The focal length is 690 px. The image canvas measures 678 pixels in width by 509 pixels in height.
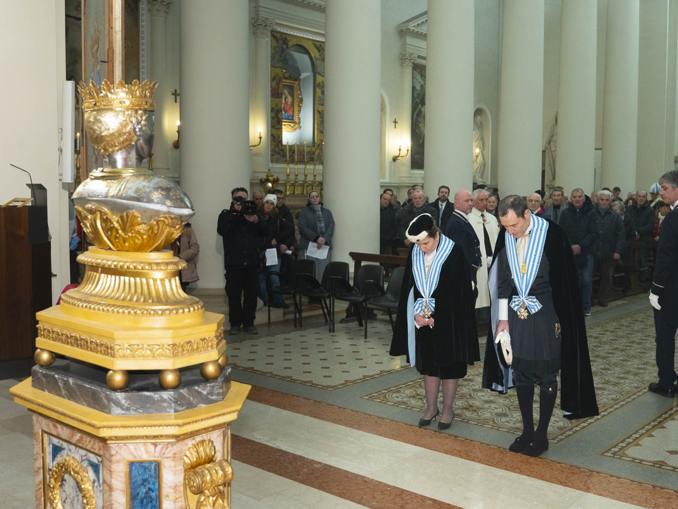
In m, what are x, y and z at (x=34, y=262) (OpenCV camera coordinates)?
(-2.97, 0.08, 6.73)

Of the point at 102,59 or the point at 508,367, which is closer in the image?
the point at 102,59

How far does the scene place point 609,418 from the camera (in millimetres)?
5691

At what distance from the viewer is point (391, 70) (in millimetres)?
20270

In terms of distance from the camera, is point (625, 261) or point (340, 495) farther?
point (625, 261)

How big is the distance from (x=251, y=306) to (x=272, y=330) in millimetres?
482

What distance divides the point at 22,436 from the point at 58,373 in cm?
362

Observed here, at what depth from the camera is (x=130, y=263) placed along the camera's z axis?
5.89 feet

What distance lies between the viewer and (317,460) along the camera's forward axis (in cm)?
459

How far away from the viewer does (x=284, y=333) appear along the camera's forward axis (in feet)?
29.6

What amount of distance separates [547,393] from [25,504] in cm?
333

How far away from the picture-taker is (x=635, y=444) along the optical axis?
16.5 feet

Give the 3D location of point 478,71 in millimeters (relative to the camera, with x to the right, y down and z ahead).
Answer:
(4736, -6193, 23326)

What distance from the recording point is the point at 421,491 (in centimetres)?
409

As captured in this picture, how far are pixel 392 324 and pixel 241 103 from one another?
4.19m

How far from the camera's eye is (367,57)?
10.8 meters

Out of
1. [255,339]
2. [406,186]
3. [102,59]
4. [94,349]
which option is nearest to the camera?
[94,349]

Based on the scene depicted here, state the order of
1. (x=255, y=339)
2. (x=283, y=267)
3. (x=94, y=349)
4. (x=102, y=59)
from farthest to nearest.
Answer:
(x=283, y=267)
(x=255, y=339)
(x=102, y=59)
(x=94, y=349)

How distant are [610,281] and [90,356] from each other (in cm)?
1141

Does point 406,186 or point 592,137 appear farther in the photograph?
point 406,186

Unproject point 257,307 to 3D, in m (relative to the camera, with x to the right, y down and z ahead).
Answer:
(-1.25, 0.80, 10.52)

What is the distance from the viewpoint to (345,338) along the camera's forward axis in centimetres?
881

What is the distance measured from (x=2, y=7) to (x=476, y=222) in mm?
5809
